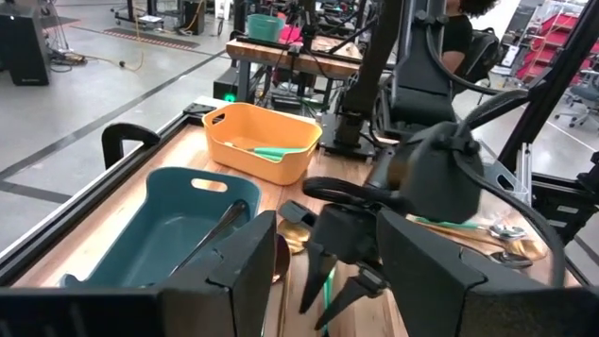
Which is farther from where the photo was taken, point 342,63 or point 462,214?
point 342,63

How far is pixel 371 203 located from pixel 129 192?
0.383 meters

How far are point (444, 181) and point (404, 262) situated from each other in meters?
0.172

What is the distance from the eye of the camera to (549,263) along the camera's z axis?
0.485 metres

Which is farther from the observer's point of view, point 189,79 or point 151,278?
point 189,79

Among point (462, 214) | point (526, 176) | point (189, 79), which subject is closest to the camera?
point (462, 214)

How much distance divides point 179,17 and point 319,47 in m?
4.484

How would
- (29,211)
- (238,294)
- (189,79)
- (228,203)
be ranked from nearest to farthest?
(238,294) → (228,203) → (29,211) → (189,79)

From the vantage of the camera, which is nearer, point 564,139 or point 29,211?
point 29,211

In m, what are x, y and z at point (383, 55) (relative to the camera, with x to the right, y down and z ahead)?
(0.149, -0.202, 0.543)

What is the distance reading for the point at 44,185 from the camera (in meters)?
1.717

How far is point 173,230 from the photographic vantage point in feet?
1.341

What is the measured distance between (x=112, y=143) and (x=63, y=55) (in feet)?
12.297

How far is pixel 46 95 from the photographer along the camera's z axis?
2.650 m

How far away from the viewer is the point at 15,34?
2608 millimetres

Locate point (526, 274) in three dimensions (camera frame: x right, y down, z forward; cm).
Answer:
(34.9, 16.2, 45.9)

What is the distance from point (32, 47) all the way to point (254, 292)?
3670 millimetres

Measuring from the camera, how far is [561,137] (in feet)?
12.151

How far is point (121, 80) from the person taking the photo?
3.218 m

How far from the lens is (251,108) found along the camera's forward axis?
2.146 ft

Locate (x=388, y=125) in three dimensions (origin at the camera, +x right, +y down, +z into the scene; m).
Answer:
(0.088, -0.043, 0.301)

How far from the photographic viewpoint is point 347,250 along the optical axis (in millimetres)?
262

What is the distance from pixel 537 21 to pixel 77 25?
6847 mm
